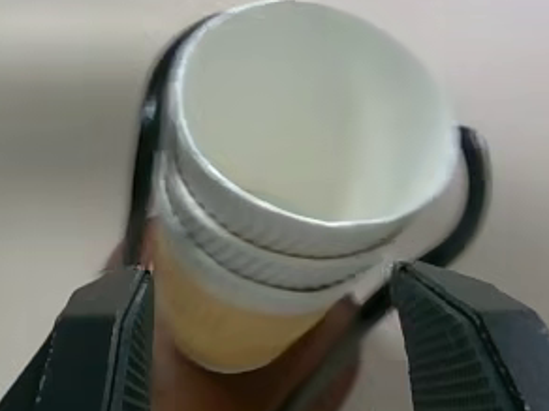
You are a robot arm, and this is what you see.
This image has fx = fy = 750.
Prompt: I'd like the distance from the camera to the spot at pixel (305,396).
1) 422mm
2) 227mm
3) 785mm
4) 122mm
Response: 2

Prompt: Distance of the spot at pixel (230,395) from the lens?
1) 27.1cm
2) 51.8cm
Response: 1

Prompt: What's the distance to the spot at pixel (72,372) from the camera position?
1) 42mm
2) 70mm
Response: 2

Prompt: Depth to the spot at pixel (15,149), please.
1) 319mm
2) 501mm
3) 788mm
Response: 1

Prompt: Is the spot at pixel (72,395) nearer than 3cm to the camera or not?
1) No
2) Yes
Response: 1

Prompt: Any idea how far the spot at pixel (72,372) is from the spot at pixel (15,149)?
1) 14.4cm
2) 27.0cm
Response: 2

